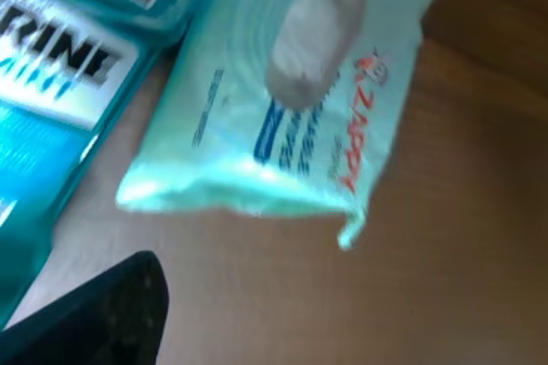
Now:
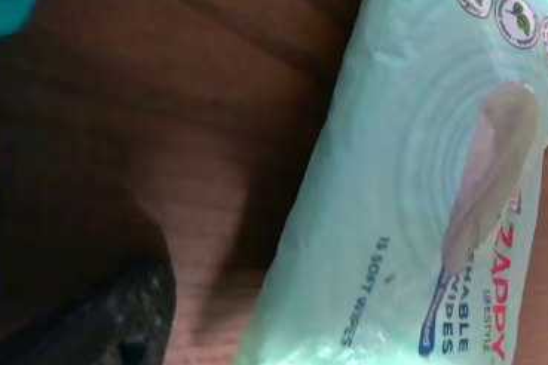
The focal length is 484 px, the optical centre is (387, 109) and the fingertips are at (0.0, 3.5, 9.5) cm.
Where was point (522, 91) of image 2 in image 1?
out of view
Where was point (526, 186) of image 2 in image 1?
[391, 62]
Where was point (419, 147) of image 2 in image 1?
[248, 8]
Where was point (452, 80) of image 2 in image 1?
out of view
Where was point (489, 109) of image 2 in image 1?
out of view
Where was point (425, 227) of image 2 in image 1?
[251, 66]
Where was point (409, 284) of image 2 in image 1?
[241, 106]
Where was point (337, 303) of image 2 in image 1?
[189, 114]
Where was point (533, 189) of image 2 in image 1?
[403, 68]
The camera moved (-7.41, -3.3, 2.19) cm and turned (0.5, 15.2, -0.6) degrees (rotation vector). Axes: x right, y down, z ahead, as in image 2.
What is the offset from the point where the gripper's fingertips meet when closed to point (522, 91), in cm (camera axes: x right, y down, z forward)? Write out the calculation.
Match in image 1: out of view, so can't triangulate
Estimated depth ≈ 10.7 cm
Right of the camera = (x - centre x) * depth / focal length = (522 - 387) * 10.7 / 484 = 3.0 cm
Down from the camera = (y - centre y) * depth / focal length = (91 - 109) * 10.7 / 484 = -0.4 cm
From the fingertips = (right, down, depth) - fingertips = (3.0, -0.4, 10.7) - (0.0, 3.5, 9.5) = (3.0, -3.9, 1.2) cm
Between the fingers? no
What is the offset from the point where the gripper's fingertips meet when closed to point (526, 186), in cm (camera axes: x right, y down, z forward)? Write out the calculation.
Match in image 1: (391, 62)
Lens distortion: small
Without the rotation = (391, 62) rotated by (-0.5, -15.2, 0.6) degrees = (260, 64)
Shift in x = 260 - 526 = -266 px
Pixels from centre = 260 - 387 = -127 px
Depth = (focal length * move right - pixels from centre * move ahead) / shift = (484 * (-7.41) - (-127) * 2.19) / (-266) = (-3586.44 - (-278.13)) / (-266) = -3308.31 / (-266) = 12.4 cm
Right of the camera = (x - centre x) * depth / focal length = (526 - 387) * 12.4 / 484 = 3.6 cm
Down from the camera = (y - centre y) * depth / focal length = (186 - 109) * 12.4 / 484 = 2.0 cm
From the fingertips = (right, down, depth) - fingertips = (3.6, 2.0, 12.4) - (0.0, 3.5, 9.5) = (3.6, -1.5, 2.9) cm
Between the fingers? no
